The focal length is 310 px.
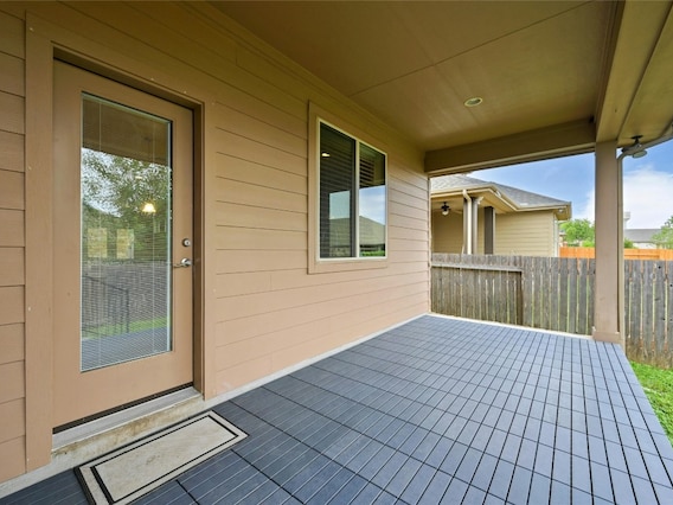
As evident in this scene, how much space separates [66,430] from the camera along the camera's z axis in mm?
1535

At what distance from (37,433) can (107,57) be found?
190 centimetres

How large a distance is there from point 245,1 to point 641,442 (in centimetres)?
358

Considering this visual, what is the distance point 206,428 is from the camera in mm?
1836

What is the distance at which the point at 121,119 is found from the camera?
177cm

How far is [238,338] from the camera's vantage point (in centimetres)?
229

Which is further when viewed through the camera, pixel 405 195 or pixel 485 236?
pixel 485 236

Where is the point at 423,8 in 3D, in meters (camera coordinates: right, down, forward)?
(0.58, -1.64, 2.13)

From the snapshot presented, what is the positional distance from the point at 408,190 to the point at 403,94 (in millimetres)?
1633

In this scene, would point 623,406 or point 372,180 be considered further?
point 372,180

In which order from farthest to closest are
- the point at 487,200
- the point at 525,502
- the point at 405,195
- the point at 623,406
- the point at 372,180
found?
the point at 487,200 > the point at 405,195 > the point at 372,180 > the point at 623,406 > the point at 525,502

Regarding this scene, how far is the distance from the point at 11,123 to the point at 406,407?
2670mm

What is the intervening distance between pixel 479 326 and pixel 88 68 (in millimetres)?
4838

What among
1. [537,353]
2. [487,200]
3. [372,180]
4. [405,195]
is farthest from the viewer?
[487,200]

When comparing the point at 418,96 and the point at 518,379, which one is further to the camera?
the point at 418,96

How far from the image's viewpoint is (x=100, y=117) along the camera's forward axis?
168 cm

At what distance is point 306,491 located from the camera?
1.40 metres

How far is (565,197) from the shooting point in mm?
28310

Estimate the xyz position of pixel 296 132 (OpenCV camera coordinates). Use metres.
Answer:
(-0.37, -1.09, 2.81)

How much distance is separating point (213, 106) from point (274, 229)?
1.00 m

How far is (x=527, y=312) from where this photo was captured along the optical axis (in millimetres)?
4999

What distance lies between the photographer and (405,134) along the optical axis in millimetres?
4495

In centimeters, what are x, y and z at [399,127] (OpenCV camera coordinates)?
(84, -169, 424)
